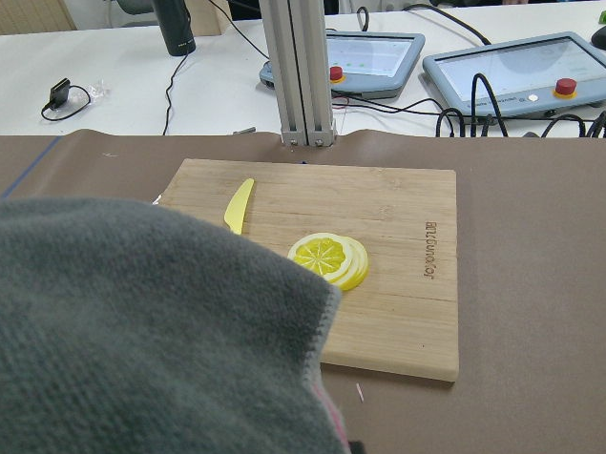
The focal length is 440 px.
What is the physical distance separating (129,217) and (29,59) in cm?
135.2

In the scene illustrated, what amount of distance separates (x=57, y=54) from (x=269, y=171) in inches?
39.39

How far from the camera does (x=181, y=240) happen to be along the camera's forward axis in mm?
130

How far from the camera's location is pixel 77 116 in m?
0.935

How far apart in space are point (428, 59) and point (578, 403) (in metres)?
0.693

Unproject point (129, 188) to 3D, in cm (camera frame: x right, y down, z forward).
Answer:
(-22.0, -4.9, 55.9)

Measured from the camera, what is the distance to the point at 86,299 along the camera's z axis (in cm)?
11.4

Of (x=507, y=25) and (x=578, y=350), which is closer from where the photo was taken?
(x=578, y=350)

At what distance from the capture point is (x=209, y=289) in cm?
12.9

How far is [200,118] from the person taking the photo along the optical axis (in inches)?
34.06

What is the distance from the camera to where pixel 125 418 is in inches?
3.77

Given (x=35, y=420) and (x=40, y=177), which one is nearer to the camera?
(x=35, y=420)

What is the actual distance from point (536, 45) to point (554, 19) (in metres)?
0.194

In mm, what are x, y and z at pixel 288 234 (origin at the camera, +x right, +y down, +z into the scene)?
(-14, 7, 446)

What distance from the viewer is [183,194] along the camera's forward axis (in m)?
0.511

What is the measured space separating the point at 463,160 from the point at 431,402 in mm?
294

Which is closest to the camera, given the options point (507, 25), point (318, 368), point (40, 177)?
point (318, 368)

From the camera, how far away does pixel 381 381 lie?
345 millimetres

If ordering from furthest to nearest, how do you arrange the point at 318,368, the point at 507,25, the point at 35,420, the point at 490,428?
the point at 507,25 → the point at 490,428 → the point at 318,368 → the point at 35,420

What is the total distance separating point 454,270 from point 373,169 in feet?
0.532

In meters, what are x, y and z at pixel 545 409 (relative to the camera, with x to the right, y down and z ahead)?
(0.174, 0.131, 0.315)

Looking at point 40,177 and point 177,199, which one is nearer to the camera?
point 177,199

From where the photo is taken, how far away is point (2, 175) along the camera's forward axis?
24.46 inches
